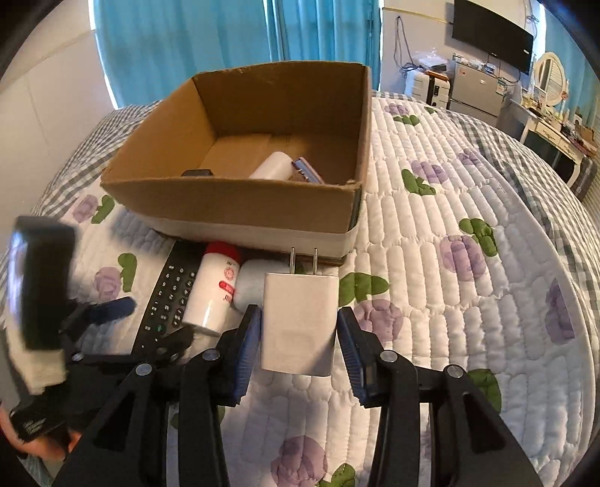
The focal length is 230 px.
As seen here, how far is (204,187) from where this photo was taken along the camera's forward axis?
0.12 metres

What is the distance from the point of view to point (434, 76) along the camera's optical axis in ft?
3.21

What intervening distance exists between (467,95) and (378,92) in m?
1.34

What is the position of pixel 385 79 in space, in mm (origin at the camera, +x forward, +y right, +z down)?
(1423, 708, -1422)

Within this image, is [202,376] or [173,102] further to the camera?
[173,102]

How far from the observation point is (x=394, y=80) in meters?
1.39

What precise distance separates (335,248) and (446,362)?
119 millimetres

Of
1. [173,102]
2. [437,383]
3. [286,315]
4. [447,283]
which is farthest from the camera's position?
[173,102]

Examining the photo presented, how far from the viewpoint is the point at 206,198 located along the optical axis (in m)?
0.13

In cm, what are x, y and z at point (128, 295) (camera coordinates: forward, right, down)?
(19.2, -18.0, 4.6)

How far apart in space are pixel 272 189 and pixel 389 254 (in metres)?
0.12

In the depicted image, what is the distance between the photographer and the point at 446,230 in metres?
0.18

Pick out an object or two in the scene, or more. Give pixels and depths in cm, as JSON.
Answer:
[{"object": "white plug charger", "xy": [300, 321], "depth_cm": 10.4}, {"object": "white bottle", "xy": [274, 167], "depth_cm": 21.9}, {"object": "cardboard box", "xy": [240, 209], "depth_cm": 13.6}, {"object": "flowered quilt", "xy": [450, 299], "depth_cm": 14.7}]

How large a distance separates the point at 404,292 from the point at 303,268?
8.7 cm

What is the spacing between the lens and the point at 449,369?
0.06 m

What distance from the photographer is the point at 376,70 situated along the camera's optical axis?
1419 mm

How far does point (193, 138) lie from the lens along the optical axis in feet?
0.83

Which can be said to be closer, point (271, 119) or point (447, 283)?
point (447, 283)
